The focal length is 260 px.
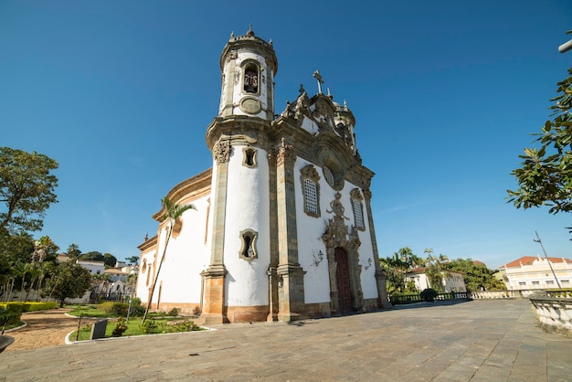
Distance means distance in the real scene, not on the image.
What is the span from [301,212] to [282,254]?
10.6 feet

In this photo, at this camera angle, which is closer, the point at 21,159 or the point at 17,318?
the point at 17,318

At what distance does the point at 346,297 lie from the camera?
18.6m

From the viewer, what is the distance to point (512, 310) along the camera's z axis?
14641 millimetres

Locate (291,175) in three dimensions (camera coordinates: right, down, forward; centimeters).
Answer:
(39, -98, 1716)

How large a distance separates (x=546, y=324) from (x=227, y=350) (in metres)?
8.87

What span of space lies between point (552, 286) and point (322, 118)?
79.2m

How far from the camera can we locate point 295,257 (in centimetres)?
1512

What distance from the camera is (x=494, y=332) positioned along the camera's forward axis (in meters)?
8.17

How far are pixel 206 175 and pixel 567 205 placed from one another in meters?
20.2

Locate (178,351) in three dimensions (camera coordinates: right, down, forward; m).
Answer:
(-2.79, 4.16, 6.84)

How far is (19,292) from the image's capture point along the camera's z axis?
153ft

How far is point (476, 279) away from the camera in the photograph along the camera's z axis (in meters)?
60.5

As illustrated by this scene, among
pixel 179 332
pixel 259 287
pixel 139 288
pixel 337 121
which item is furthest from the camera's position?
pixel 139 288

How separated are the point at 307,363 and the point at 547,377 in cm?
390

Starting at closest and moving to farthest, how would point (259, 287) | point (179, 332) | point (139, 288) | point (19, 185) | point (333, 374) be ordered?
point (333, 374), point (179, 332), point (259, 287), point (19, 185), point (139, 288)

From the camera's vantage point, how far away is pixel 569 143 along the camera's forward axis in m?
5.34

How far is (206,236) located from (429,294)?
24473mm

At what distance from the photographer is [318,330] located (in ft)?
33.0

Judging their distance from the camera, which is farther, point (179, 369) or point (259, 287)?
point (259, 287)

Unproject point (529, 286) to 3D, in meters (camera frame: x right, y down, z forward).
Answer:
(61.25, 24.02, 66.25)

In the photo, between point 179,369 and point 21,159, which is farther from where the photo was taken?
point 21,159

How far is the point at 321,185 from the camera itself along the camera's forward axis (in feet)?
63.9
